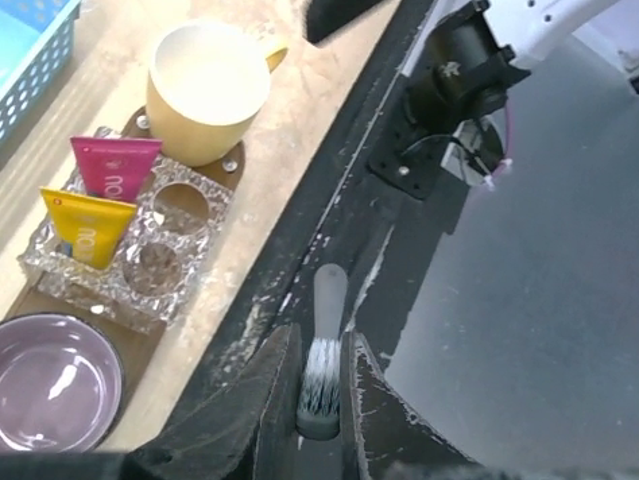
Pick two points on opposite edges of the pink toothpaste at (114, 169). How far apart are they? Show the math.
True size ≈ 3.8 cm
Opposite edges: (79, 169), (150, 171)
Size in the image = √((150 − 79)² + (171 − 169)²) = 71 px
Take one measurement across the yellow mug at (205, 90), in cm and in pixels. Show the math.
True size ≈ 8.0 cm
Opposite edges: (149, 66), (256, 113)
Size in the image = √((256 − 149)² + (113 − 66)²) = 117 px
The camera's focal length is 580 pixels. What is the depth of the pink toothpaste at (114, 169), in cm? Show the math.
Depth = focal length × true size / size in the image = 580 × 3.8 / 71 = 31.0 cm
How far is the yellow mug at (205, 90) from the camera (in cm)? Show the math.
Depth = focal length × true size / size in the image = 580 × 8.0 / 117 = 39.7 cm
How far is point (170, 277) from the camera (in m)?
0.372
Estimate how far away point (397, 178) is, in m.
0.584
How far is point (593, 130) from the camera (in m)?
0.728
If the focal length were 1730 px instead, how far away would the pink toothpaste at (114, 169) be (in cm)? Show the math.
Depth = focal length × true size / size in the image = 1730 × 3.8 / 71 = 92.6 cm
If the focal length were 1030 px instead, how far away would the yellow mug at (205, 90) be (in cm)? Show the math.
Depth = focal length × true size / size in the image = 1030 × 8.0 / 117 = 70.4 cm
